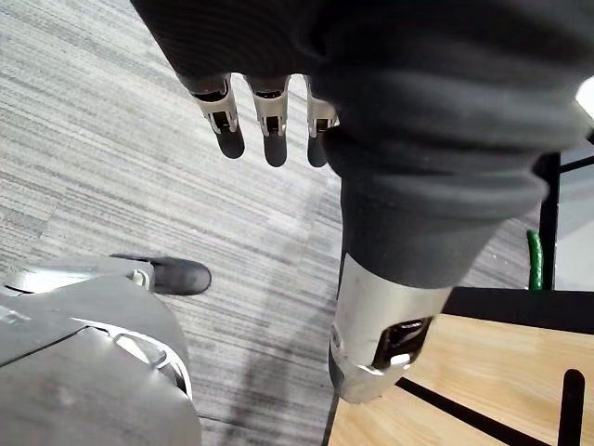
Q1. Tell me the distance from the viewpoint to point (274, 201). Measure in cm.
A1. approximately 64.6 centimeters

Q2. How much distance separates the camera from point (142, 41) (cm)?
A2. approximately 60.0 centimeters

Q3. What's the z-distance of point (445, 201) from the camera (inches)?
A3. approximately 2.3 inches

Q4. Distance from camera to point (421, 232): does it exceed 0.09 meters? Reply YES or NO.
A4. NO

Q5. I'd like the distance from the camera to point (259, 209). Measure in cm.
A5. approximately 63.1 centimeters

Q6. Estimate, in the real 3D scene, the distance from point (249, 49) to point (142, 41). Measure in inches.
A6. approximately 28.7 inches

